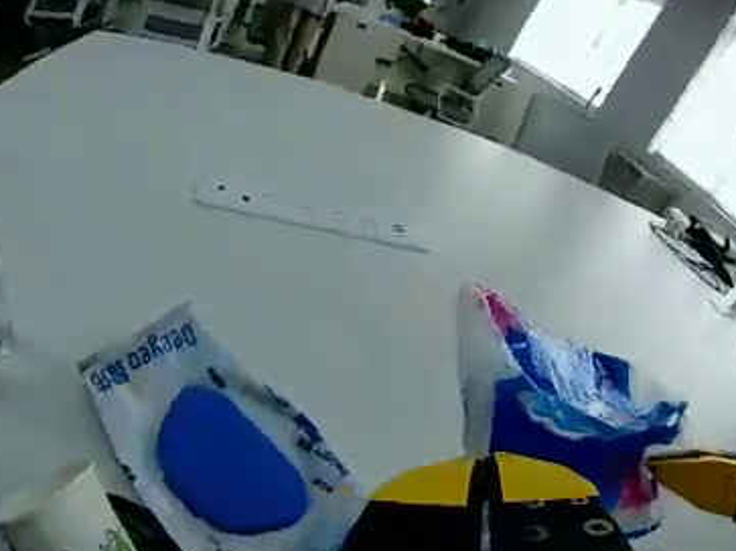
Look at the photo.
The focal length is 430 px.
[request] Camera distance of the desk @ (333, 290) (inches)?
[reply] Looks like 16.3 in.
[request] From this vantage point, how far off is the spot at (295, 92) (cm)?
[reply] The camera is 82.0 cm from the spot at (295, 92).
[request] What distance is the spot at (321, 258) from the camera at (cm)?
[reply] Roughly 44.7 cm.
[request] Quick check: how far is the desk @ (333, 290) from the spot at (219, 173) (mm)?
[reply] They're about 222 mm apart.
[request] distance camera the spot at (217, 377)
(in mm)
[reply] Estimated at 284 mm.
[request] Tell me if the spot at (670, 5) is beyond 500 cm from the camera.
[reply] no
